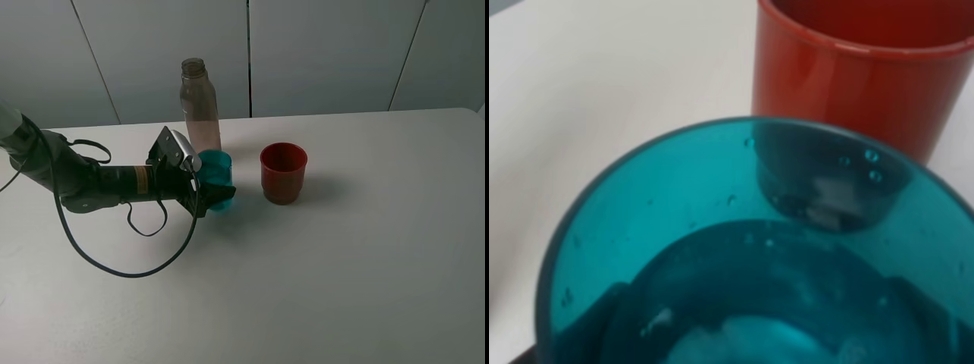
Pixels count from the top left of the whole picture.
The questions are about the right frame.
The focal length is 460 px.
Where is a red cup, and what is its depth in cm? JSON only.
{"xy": [853, 84], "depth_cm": 14.1}
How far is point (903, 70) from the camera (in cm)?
13.5
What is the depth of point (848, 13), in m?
0.213
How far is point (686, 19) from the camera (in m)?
0.323
